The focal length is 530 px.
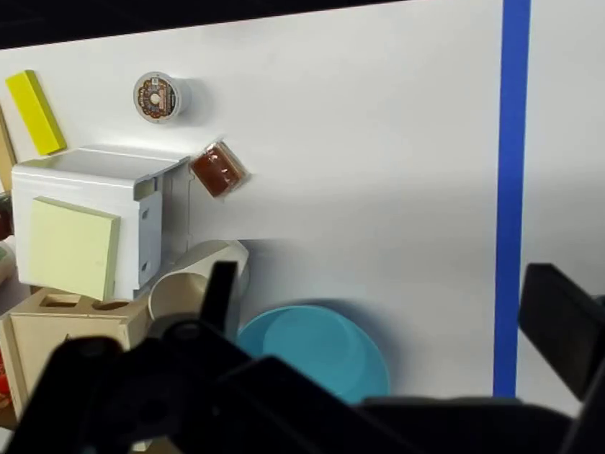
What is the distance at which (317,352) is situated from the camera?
2.032 ft

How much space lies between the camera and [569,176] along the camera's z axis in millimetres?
518

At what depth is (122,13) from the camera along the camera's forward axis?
1.32 m

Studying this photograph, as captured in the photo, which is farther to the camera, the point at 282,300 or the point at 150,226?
the point at 282,300

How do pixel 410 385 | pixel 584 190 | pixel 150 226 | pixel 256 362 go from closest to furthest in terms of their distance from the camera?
pixel 256 362, pixel 150 226, pixel 584 190, pixel 410 385

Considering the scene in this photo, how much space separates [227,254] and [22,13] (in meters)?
1.24

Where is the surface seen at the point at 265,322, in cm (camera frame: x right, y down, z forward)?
(-4.3, 10.9, 60.0)

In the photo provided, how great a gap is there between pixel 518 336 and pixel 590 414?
52.8 centimetres

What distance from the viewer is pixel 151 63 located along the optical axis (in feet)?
1.82

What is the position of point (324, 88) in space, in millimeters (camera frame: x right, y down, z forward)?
(22, -139, 532)

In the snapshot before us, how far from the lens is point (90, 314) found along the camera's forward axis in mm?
505

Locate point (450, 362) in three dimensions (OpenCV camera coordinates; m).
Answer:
(0.164, 0.151, 0.598)

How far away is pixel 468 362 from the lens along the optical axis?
593 mm

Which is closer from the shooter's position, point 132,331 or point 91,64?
point 132,331

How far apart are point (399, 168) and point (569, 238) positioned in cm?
17.9

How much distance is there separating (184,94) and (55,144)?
177 mm

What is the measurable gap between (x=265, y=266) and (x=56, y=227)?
231mm

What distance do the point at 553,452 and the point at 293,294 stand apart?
0.52 metres

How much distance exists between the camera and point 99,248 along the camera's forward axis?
0.45 m

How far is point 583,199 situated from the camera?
522 mm

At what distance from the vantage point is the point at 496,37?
1.623 ft

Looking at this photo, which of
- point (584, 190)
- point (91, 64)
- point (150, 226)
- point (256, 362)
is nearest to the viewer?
point (256, 362)
